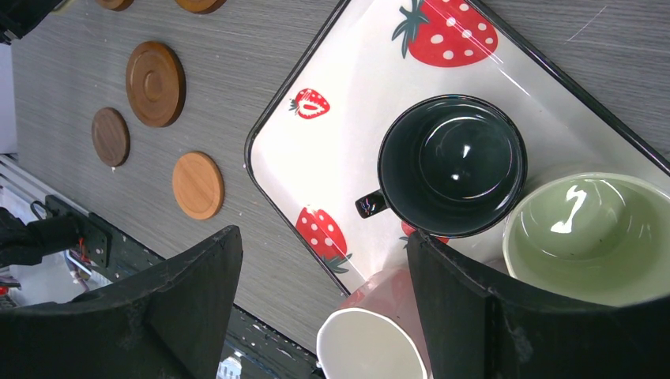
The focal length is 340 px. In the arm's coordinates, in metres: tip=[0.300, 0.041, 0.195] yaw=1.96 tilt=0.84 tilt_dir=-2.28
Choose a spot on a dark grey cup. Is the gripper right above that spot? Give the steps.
Dark grey cup: at (452, 166)
Where the gripper would land: (390, 201)
Error right in the image ≈ 0.030 m
Error up in the image ≈ 0.020 m
Image right, in the arm's axes = (cos(yaw), sin(yaw)) = (cos(1.96), sin(1.96)) = (-0.379, 0.925)
Image up, in the arm's axes = (-sin(yaw), cos(yaw)) = (-0.925, -0.379)
Move = error right × image right + error up × image up = 0.030 × (-0.379, 0.925) + 0.020 × (-0.925, -0.379) = (-0.030, 0.020) m
Goal = tip + move = (0.300, 0.041) + (-0.030, 0.020) = (0.270, 0.061) m
Distance to move = √((-0.030)² + 0.020²) = 0.036 m
Lined up (within 0.02 m)? 0.036 ≥ 0.02, so no
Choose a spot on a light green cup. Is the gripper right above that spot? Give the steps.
Light green cup: at (587, 240)
Where the gripper would land: (390, 201)
Error right in the image ≈ 0.129 m
Error up in the image ≈ -0.031 m
Image right, in the arm's axes = (cos(yaw), sin(yaw)) = (cos(1.96), sin(1.96)) = (-0.379, 0.925)
Image up, in the arm's axes = (-sin(yaw), cos(yaw)) = (-0.925, -0.379)
Move = error right × image right + error up × image up = 0.129 × (-0.379, 0.925) + (-0.031) × (-0.925, -0.379) = (-0.020, 0.131) m
Goal = tip + move = (0.300, 0.041) + (-0.020, 0.131) = (0.280, 0.172) m
Distance to move = √((-0.020)² + 0.131²) = 0.133 m
Lined up (within 0.02 m)? 0.133 ≥ 0.02, so no
